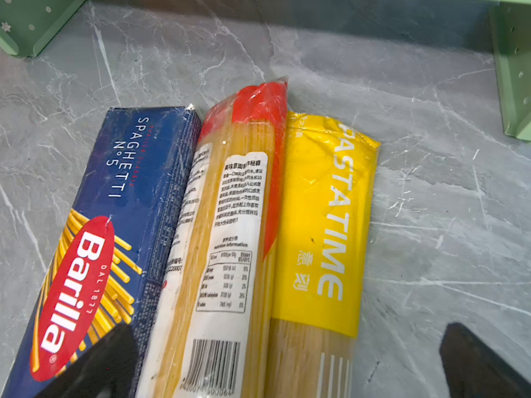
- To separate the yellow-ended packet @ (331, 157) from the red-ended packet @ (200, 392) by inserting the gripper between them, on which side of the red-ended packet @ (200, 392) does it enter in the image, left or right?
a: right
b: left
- a
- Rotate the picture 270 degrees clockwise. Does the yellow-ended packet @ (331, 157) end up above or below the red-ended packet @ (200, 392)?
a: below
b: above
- b
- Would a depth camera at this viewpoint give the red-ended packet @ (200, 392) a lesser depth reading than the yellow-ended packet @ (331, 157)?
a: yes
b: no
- a
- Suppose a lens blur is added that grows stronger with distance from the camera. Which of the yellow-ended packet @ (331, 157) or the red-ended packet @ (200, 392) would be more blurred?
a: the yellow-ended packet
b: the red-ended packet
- a
